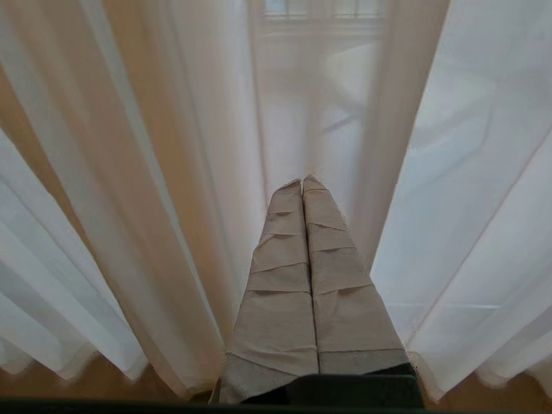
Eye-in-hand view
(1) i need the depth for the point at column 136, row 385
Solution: About 112.2 centimetres.
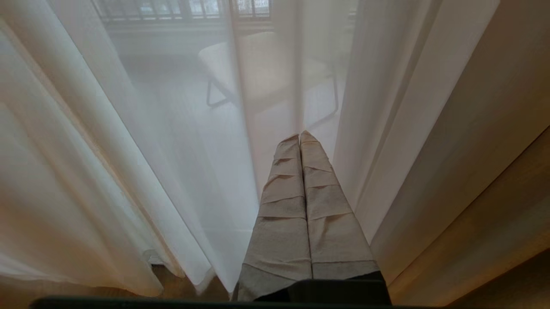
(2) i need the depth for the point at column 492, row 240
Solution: About 42.5 centimetres.
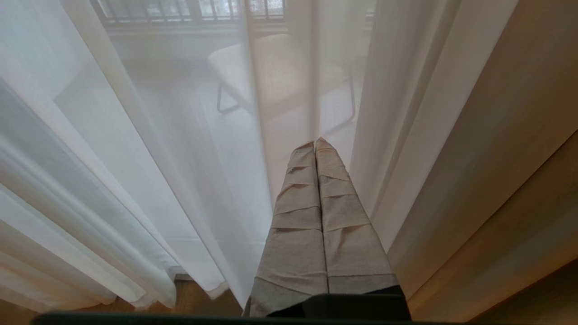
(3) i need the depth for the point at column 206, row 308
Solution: About 106.9 centimetres.
